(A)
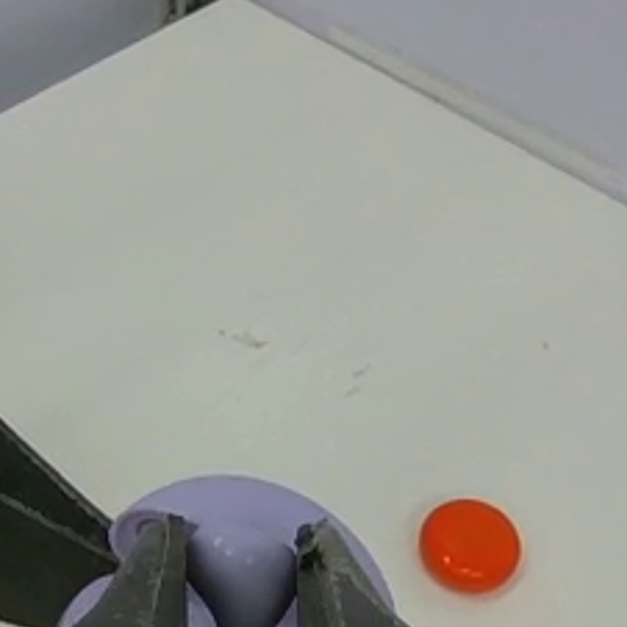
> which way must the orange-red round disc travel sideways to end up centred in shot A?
left
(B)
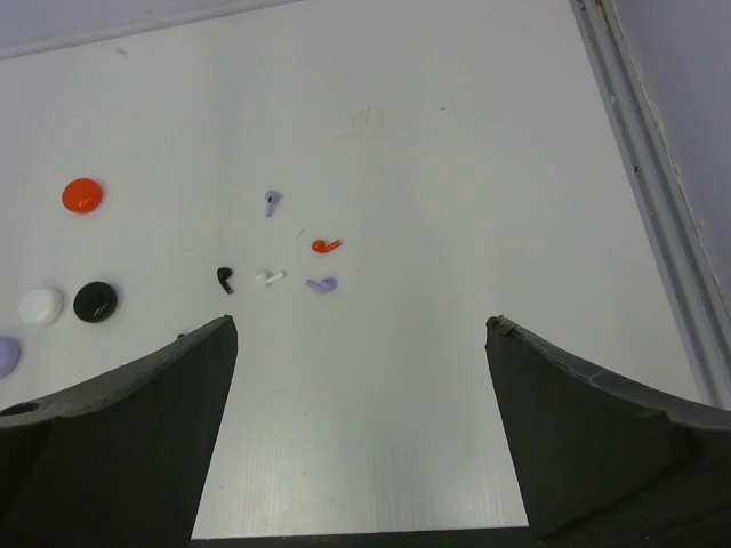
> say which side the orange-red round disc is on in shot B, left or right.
left
